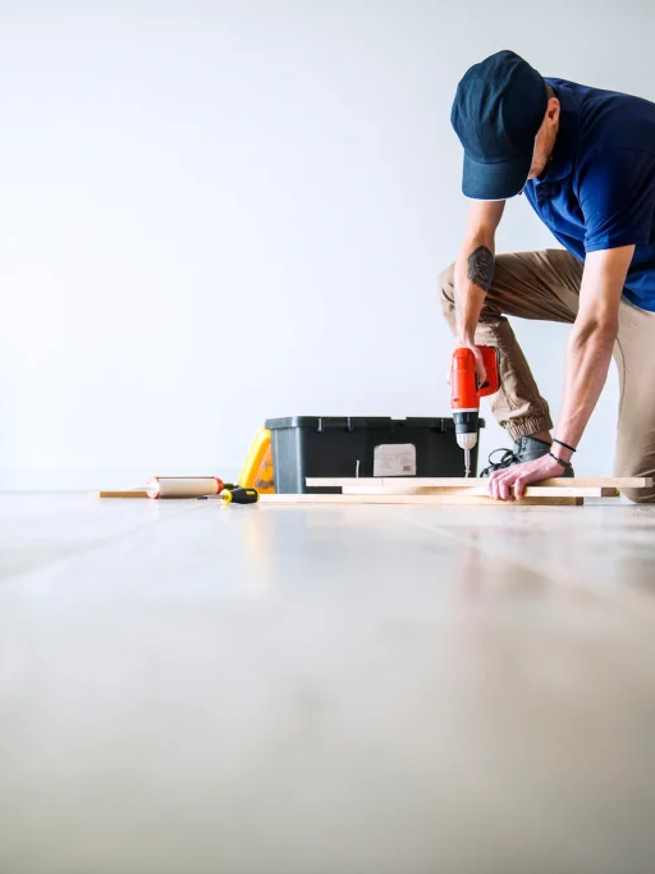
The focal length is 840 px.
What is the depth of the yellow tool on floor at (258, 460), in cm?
276.6
